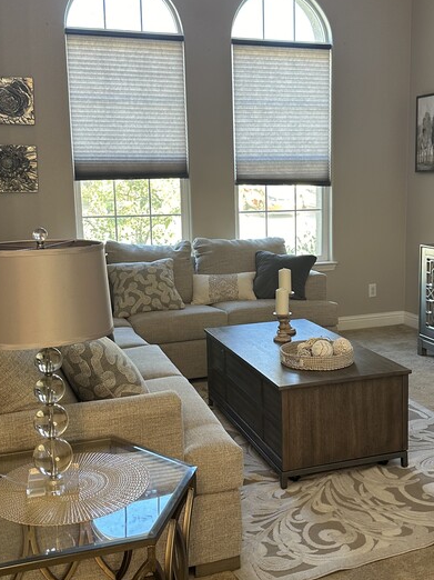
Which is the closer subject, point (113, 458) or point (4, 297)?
point (4, 297)

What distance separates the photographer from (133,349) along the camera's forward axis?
3.67 metres

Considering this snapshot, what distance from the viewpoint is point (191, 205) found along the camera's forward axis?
534 centimetres

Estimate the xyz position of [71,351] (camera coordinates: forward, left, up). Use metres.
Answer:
(2.33, 0.50, -0.21)

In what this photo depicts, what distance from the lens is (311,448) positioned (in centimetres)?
297

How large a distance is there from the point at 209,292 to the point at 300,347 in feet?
6.02

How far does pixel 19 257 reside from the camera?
1.58 meters

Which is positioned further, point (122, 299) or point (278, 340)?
point (122, 299)

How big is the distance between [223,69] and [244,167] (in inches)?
31.2

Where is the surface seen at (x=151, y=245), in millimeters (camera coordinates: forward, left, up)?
(5195, 504, 351)

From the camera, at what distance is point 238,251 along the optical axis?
16.8ft

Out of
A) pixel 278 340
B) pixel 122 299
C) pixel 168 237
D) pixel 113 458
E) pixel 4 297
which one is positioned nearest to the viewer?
pixel 4 297

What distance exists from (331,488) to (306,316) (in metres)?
1.99

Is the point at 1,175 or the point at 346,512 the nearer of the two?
the point at 346,512

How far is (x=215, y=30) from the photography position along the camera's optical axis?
5.20 meters

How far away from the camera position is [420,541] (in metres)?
2.49

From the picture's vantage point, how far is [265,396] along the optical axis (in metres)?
3.08

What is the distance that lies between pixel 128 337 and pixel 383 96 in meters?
3.30

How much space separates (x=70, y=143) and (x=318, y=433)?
311 centimetres

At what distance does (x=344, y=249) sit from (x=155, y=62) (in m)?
2.24

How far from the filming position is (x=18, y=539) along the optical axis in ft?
5.12

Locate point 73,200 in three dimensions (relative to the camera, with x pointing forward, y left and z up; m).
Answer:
(5.08, 1.08, 0.68)

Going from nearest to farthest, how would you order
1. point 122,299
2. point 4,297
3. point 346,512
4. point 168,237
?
1. point 4,297
2. point 346,512
3. point 122,299
4. point 168,237
